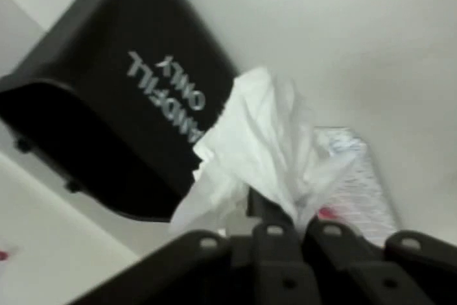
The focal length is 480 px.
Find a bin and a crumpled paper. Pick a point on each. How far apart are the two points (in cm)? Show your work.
Bin: pixel (133, 53), depth ≈ 37.1 cm
Crumpled paper: pixel (266, 141), depth ≈ 15.3 cm
Difference across the image ≈ 10.2 cm
Depth difference = 37.1 - 15.3 = 21.8 cm
Total distance = sqrt(difference across the image^2 + depth difference^2) = sqrt(10.2^2 + 21.8^2) = 24.1 cm
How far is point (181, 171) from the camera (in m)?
0.380
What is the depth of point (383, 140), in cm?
48.6
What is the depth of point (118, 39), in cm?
36.5
